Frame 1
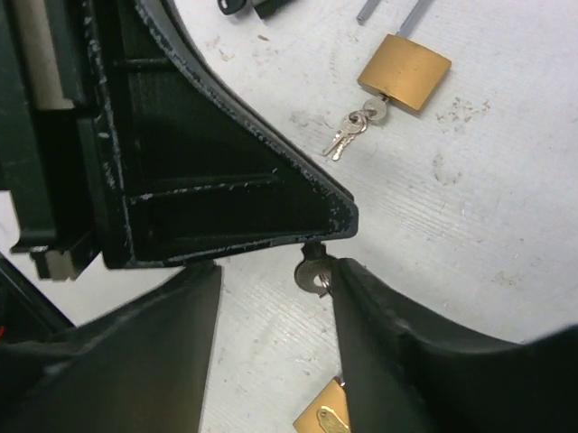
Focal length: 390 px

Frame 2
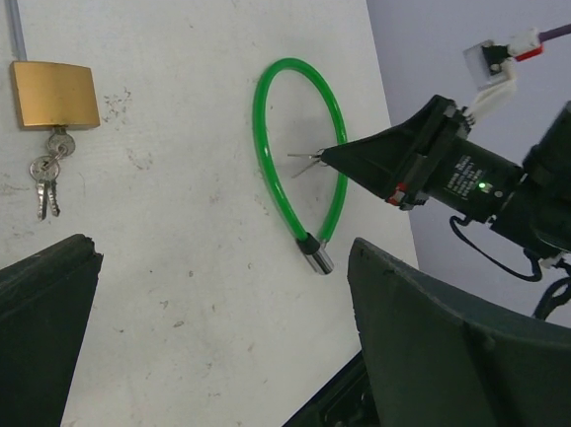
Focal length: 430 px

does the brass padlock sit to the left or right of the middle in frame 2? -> left
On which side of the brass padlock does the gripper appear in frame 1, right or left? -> left
